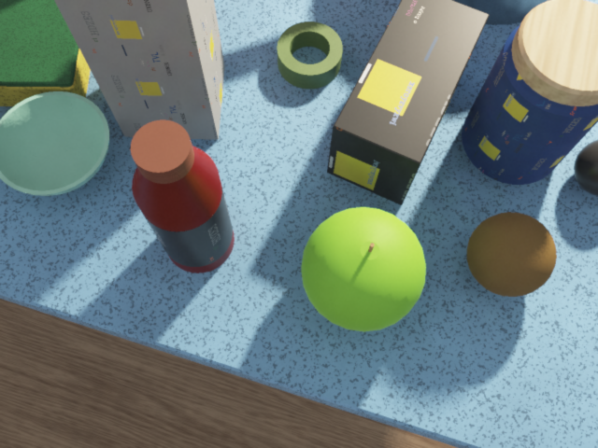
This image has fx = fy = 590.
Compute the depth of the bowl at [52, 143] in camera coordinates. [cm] About 44.8 centimeters.
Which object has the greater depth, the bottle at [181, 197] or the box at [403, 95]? The box.
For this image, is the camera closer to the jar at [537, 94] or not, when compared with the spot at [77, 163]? Yes.
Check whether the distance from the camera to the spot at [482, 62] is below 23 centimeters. No.
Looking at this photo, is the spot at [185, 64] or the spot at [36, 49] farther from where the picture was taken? The spot at [36, 49].
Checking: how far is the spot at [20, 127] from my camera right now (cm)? About 44.0 centimeters.
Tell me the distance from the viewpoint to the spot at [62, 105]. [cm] About 44.5 centimeters.
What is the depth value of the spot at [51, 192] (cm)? About 40.8 centimeters.
